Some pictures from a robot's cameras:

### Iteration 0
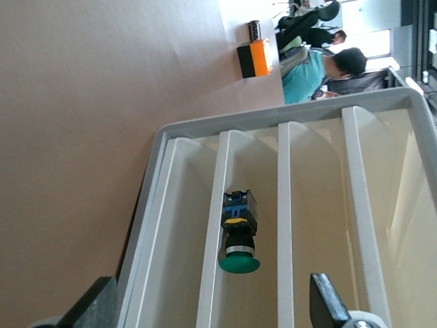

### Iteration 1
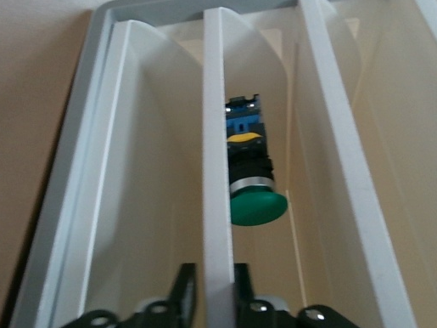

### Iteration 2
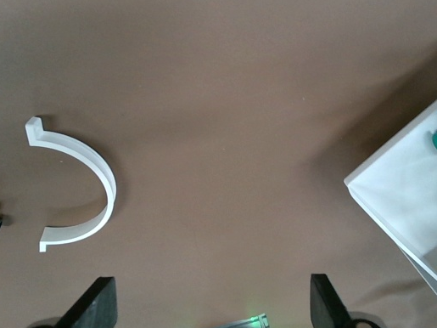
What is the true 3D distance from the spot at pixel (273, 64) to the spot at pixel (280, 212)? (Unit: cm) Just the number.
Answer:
22.6
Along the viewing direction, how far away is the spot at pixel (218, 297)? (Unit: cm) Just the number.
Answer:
58.6
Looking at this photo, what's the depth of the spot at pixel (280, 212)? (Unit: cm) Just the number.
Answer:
49.4
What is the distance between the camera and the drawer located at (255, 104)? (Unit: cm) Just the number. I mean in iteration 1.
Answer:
21.3
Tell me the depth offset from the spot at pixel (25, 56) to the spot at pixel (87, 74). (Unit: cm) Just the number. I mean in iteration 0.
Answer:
5.8
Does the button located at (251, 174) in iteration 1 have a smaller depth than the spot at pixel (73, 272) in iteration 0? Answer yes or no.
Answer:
Yes
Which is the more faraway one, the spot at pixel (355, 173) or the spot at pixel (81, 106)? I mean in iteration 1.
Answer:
spot at pixel (81, 106)
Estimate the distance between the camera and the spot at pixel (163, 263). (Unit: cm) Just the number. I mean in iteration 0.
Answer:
33.0
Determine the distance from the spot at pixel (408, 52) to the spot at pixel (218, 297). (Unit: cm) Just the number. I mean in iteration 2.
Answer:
48.1
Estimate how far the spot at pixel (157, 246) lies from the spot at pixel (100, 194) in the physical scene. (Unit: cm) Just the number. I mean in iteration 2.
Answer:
12.1
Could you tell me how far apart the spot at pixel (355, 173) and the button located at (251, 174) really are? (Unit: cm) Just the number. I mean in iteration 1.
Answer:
5.4
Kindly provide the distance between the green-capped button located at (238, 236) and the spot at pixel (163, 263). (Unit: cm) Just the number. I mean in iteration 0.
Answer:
8.0
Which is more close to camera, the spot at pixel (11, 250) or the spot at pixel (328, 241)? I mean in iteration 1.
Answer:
spot at pixel (11, 250)
